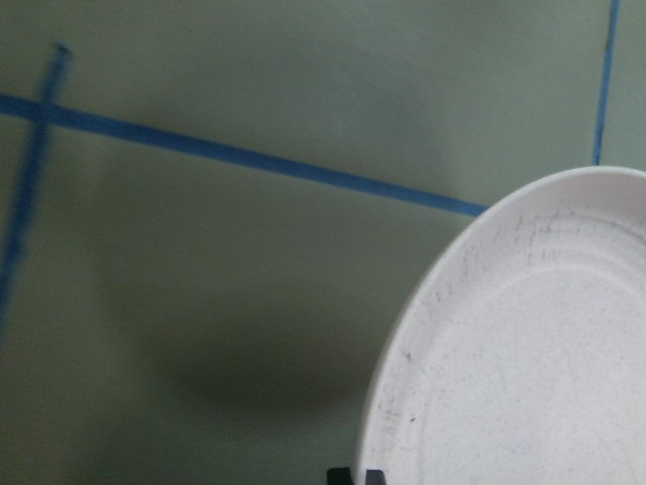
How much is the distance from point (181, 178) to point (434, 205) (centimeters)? 17.8
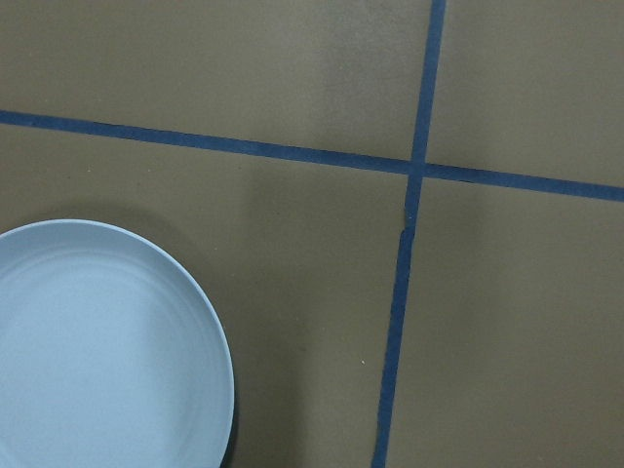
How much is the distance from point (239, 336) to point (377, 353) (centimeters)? 9.9
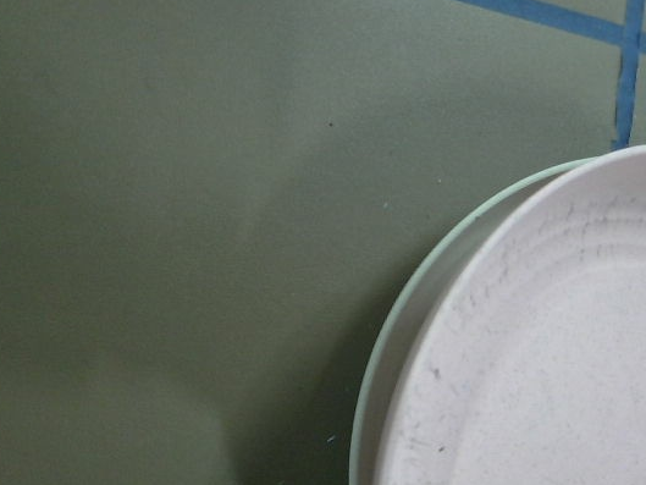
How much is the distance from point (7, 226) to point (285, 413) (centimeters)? 11.5
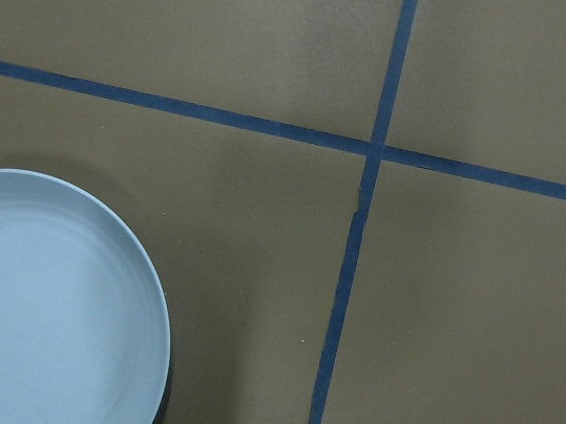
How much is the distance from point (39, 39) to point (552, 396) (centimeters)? 43.9
